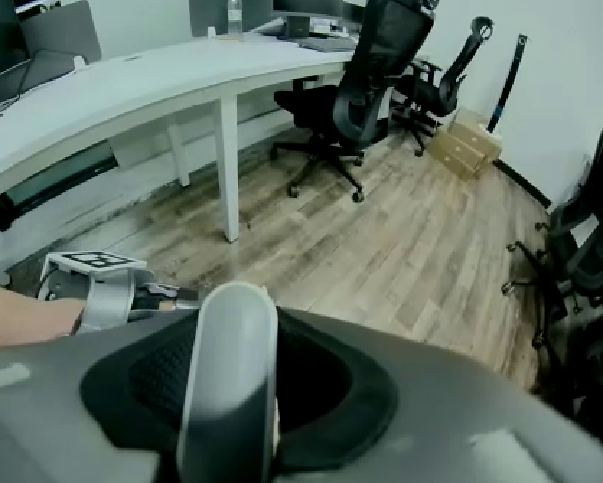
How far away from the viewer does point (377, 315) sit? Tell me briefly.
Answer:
0.955 meters, roughly.
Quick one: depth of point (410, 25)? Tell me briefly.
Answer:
Depth: 0.621 meters.
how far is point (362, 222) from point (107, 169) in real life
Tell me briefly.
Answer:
Around 1.616 meters.
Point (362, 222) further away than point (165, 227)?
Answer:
yes
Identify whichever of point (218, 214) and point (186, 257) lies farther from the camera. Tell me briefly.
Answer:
It's point (218, 214).
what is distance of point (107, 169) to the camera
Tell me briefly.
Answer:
Roughly 0.982 meters from the viewpoint.
